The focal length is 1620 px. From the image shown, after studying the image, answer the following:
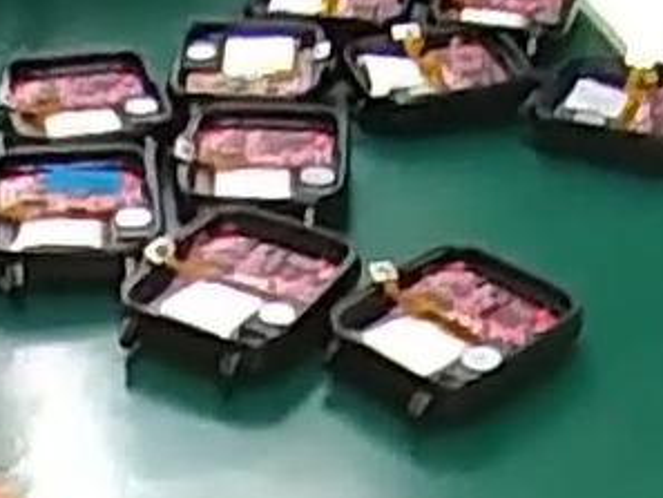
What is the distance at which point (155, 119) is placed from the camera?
374 mm

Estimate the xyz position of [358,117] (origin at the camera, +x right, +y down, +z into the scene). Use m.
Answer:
(0.006, -0.031, 0.385)

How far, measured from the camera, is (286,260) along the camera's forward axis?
1.071ft

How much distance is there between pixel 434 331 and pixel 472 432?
0.080ft

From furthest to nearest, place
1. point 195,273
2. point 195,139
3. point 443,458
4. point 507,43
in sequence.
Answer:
1. point 507,43
2. point 195,139
3. point 195,273
4. point 443,458

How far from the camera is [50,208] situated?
344 millimetres

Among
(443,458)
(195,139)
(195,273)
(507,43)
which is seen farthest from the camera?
(507,43)

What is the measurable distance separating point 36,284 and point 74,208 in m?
0.020

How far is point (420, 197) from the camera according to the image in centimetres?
36.7

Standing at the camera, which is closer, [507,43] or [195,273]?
[195,273]

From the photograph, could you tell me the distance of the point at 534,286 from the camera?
0.317 metres

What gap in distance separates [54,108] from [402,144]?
0.082 metres

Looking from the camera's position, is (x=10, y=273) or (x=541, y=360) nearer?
(x=541, y=360)

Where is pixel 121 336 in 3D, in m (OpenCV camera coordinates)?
(-0.040, 0.017, 0.312)

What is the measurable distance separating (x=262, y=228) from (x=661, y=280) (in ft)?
0.273

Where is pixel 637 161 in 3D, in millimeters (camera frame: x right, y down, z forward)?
(71, -20, 376)

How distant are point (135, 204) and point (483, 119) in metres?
0.091

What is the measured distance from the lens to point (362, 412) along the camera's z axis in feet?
0.971

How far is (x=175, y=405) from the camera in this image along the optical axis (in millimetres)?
303

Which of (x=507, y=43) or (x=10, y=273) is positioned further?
(x=507, y=43)

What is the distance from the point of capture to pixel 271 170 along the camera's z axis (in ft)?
1.183

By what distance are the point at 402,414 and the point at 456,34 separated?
15.0 cm

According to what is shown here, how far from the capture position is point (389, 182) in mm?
373
